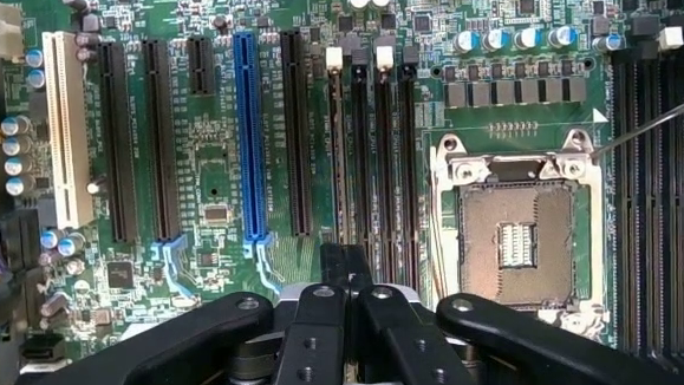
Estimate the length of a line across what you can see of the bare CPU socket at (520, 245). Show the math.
Real size ≈ 4.8 cm
Edge pixels: (462, 245), (571, 245)
Apparent size = 571 − 462 = 109 px
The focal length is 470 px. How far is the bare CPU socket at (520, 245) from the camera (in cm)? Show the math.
Depth = focal length × real size ÷ apparent size = 470 × 4.8 ÷ 109 = 20.7 cm
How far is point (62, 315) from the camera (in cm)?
21.6
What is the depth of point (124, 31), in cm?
21.0
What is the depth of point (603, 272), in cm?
20.6
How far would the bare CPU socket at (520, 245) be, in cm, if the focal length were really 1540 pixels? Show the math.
Depth = focal length × real size ÷ apparent size = 1540 × 4.8 ÷ 109 = 67.8 cm
